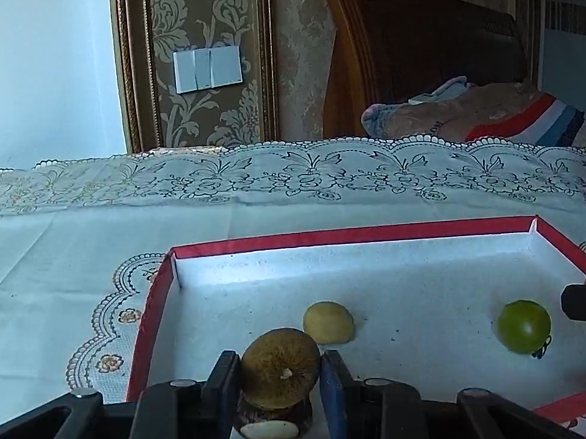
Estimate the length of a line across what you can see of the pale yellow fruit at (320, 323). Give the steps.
Physical size ≈ 3.1 cm
Endpoints: (302, 323), (354, 323)
Size in pixels = 354 − 302 = 52 px
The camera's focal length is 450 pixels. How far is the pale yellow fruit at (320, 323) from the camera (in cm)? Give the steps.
Distance = focal length × physical size / size in pixels = 450 × 3.1 / 52 = 26.8 cm
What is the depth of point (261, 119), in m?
1.07
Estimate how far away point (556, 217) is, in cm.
43.0
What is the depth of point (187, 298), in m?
0.32
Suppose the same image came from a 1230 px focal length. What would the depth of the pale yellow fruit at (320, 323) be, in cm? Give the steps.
Distance = focal length × physical size / size in pixels = 1230 × 3.1 / 52 = 73.3 cm
